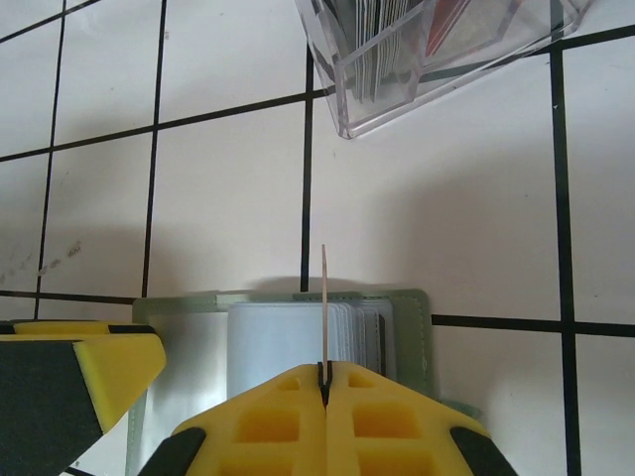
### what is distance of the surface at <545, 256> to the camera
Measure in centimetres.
approx. 13.5 centimetres

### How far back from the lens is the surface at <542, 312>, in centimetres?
approx. 13.4 centimetres

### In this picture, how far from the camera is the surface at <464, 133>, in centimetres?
approx. 15.1 centimetres

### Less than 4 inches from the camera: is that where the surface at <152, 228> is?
no

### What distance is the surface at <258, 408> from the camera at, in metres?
approx. 0.071 metres

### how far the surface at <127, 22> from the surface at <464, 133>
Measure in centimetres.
approx. 22.4 centimetres

